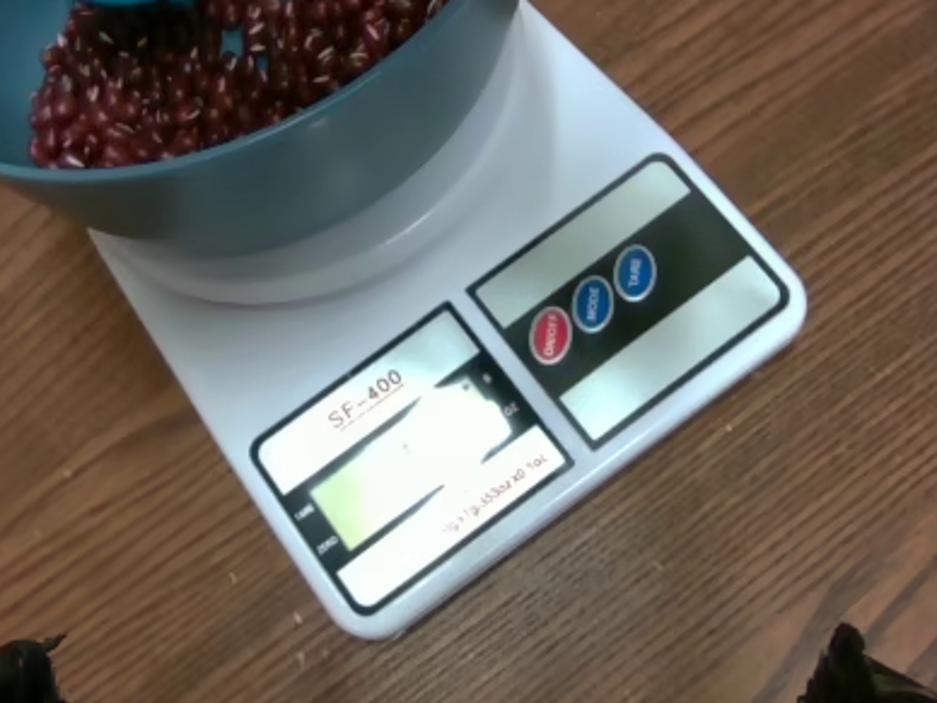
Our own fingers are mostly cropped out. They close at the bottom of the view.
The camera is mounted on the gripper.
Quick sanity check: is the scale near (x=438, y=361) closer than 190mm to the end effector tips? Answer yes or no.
Yes
